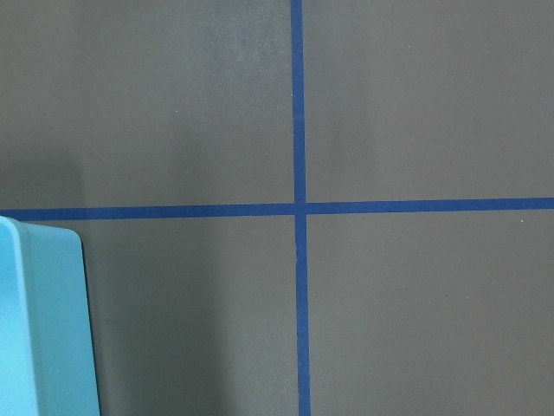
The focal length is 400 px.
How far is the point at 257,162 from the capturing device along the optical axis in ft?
1.111

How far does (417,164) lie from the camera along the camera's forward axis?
34.2 cm

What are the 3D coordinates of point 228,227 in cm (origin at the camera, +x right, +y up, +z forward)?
(-4.1, -1.8, 33.8)

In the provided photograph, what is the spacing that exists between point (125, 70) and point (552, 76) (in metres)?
0.367

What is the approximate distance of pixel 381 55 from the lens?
34.1 centimetres

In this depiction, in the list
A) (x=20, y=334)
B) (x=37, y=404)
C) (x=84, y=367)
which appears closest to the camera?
(x=37, y=404)

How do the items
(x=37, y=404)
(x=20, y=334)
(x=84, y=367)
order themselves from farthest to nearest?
(x=20, y=334) > (x=84, y=367) > (x=37, y=404)

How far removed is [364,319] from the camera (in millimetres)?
340

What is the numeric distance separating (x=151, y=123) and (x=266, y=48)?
0.117 m

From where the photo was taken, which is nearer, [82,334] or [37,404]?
[37,404]

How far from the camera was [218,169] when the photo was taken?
1.109ft

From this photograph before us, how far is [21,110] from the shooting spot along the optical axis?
33.4cm

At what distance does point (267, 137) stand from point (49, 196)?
0.189 meters

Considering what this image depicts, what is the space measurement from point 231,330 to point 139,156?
0.545ft

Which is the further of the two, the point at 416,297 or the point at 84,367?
the point at 416,297

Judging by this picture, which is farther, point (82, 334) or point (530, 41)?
point (530, 41)

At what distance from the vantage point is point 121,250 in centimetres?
33.6

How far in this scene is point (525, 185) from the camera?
0.344m

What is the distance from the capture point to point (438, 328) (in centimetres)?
34.2

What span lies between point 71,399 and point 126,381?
0.059m

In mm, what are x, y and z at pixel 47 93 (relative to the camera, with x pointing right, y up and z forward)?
(-193, 95, 335)

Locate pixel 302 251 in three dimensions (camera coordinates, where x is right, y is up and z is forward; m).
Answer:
(0.022, -0.038, 0.339)

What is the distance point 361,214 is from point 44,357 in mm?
252
